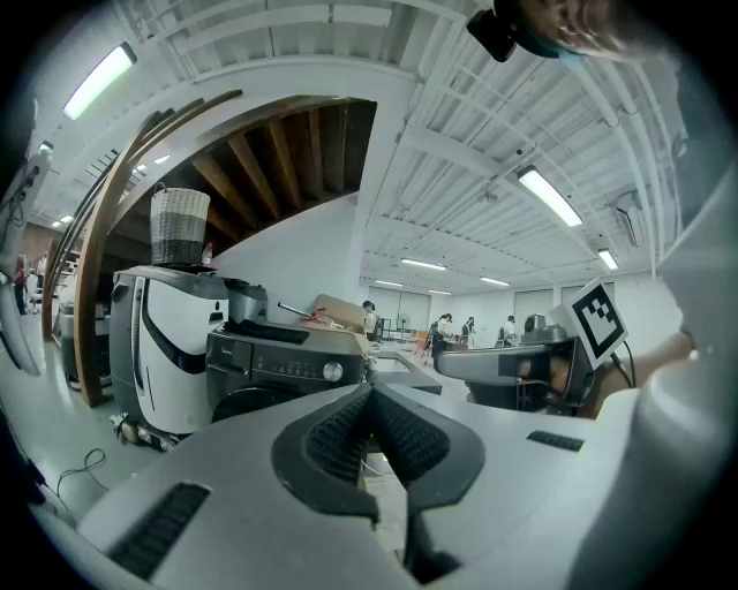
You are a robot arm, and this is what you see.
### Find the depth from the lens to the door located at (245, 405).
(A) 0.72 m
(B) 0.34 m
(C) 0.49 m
C

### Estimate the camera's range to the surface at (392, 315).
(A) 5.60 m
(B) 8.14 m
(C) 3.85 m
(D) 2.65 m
A

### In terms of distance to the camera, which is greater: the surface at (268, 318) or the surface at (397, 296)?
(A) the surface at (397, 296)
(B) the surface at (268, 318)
A

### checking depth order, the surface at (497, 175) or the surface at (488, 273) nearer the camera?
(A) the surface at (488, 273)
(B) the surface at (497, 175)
B

